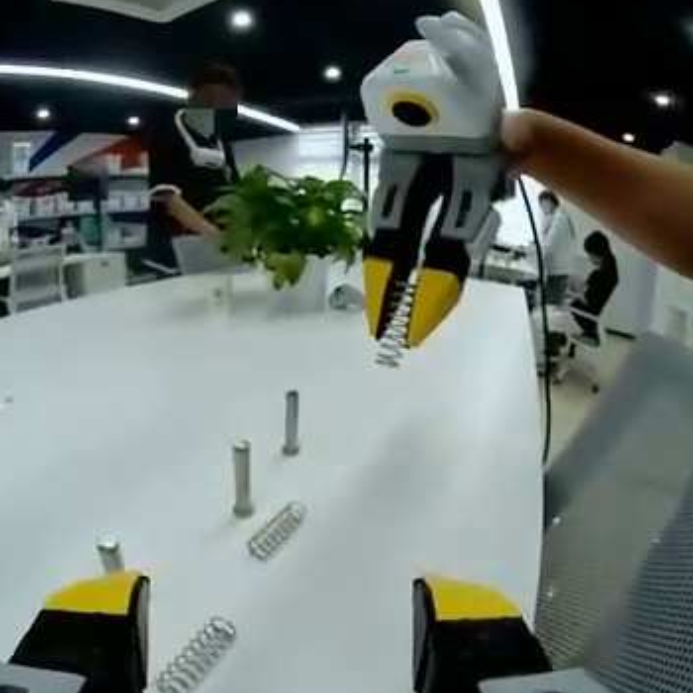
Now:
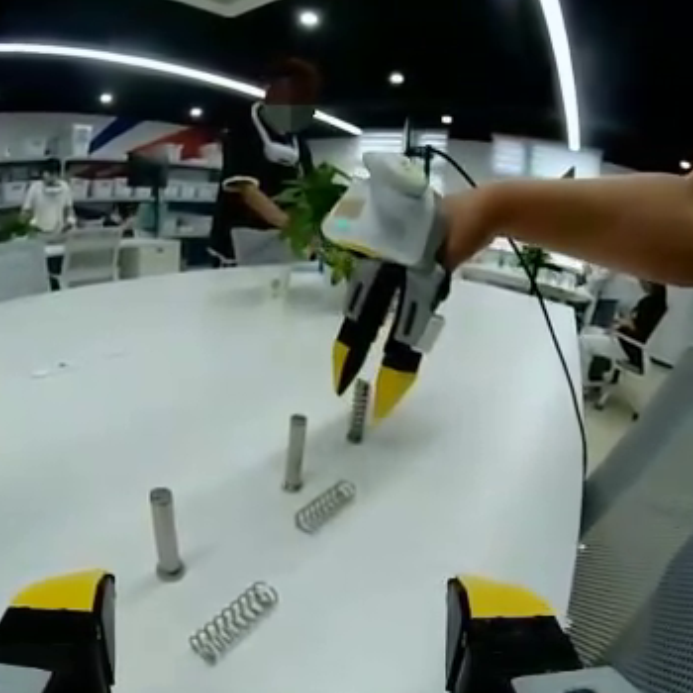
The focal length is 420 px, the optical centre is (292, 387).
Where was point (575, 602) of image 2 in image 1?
[543, 600]
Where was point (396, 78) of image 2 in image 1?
[332, 72]
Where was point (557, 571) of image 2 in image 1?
[522, 573]
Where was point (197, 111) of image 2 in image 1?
[134, 120]
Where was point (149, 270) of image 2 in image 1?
[96, 286]
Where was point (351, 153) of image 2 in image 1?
[288, 151]
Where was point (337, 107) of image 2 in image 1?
[269, 106]
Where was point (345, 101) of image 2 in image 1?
[275, 100]
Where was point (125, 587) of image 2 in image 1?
hidden
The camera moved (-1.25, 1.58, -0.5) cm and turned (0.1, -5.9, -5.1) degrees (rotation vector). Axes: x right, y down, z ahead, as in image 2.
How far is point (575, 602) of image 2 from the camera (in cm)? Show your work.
Match in image 1: (543, 600)
Lens distortion: too large to triangulate
Estimated depth ≈ 22.5 cm
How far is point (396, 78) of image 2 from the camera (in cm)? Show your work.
Match in image 1: (332, 72)
Lens distortion: too large to triangulate
Estimated depth ≈ 351.0 cm
